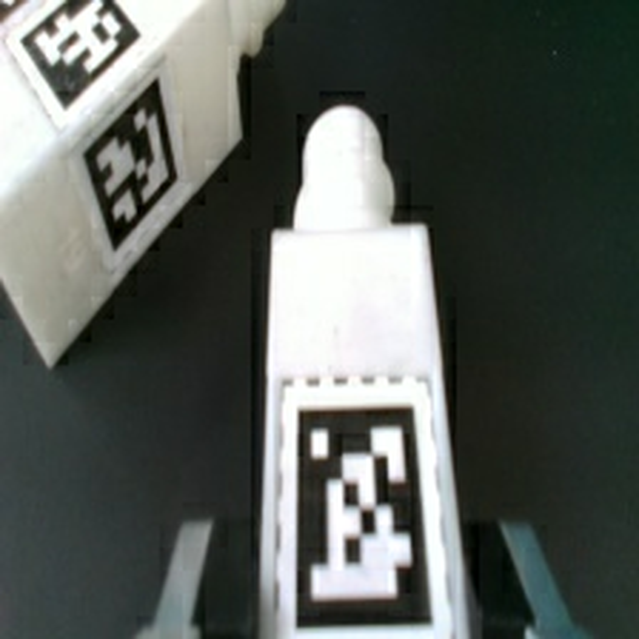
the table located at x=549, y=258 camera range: 12.7cm.
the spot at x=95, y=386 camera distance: 10.9cm.
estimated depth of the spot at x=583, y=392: 11.4cm.
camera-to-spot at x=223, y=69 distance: 12.3cm.
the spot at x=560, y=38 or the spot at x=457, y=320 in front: The spot at x=457, y=320.
